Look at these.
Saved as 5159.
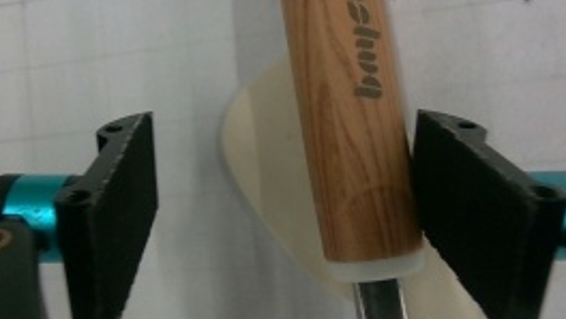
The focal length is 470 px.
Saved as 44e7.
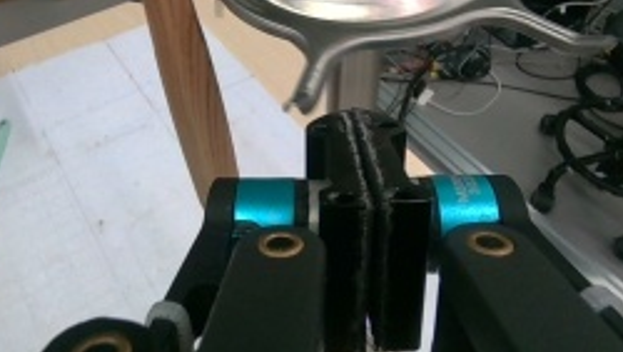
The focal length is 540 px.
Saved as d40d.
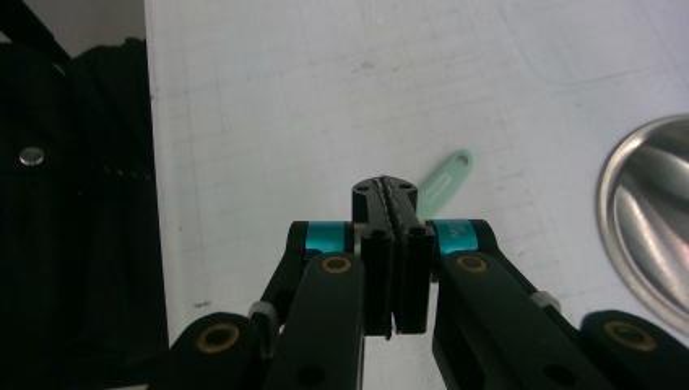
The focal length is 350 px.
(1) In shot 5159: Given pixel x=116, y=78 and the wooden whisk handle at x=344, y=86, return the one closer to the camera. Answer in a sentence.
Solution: The wooden whisk handle at x=344, y=86 is closer.
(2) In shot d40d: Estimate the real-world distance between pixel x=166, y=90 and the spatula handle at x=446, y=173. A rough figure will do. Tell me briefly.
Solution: About 8 inches, straight-line.
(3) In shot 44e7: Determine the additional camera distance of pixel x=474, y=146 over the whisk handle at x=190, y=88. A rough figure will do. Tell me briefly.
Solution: About 53 inches.
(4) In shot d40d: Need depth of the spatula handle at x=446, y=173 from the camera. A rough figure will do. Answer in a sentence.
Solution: I'd say 9 inches.
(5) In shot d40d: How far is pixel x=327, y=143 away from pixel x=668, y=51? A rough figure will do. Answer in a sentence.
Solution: I get 10 inches.
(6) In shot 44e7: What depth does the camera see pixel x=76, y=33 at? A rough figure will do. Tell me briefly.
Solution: Estimated at 31 inches.
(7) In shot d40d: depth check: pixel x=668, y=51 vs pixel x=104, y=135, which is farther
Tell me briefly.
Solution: Farther: pixel x=104, y=135
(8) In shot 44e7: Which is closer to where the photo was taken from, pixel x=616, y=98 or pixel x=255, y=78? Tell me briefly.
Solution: Looks like pixel x=255, y=78.
